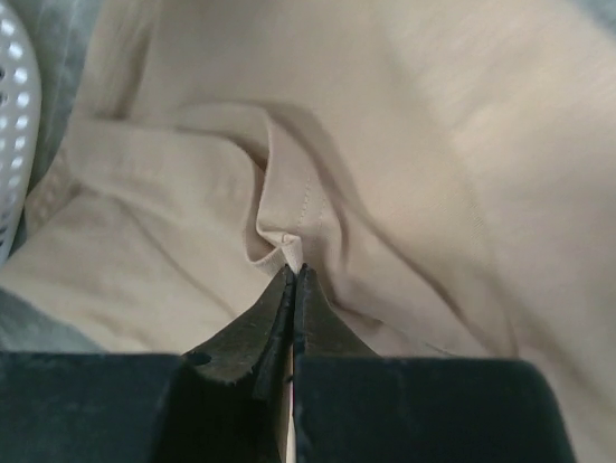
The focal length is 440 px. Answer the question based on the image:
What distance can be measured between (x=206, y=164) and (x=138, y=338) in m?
0.107

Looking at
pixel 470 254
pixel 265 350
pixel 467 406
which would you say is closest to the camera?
pixel 467 406

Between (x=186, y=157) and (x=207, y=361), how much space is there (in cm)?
12.9

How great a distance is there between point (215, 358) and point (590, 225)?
0.118m

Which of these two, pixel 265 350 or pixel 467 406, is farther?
pixel 265 350

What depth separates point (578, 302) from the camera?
5.34 inches

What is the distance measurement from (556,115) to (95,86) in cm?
19.5

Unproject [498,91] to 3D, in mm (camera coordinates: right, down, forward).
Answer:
(58, -43, 132)

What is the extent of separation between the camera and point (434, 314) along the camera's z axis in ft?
0.518

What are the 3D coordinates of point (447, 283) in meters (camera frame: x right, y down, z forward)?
(0.050, 0.019, 0.158)

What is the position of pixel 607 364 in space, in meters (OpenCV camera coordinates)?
(0.094, 0.042, 0.137)

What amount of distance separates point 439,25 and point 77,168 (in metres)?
0.169

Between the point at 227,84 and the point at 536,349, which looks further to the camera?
the point at 227,84

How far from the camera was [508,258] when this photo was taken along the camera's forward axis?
0.145 metres

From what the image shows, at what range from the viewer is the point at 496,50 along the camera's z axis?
0.127m

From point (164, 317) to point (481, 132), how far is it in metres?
0.165

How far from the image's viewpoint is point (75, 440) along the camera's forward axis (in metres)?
0.031

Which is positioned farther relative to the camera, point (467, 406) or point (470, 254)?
point (470, 254)

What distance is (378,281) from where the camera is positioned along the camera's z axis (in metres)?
0.164

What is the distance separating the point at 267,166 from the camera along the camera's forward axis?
0.174 meters

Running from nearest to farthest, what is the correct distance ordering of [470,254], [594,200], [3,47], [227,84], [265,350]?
1. [265,350]
2. [594,200]
3. [470,254]
4. [227,84]
5. [3,47]

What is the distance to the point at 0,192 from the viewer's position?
0.223 metres

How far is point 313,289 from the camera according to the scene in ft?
0.395
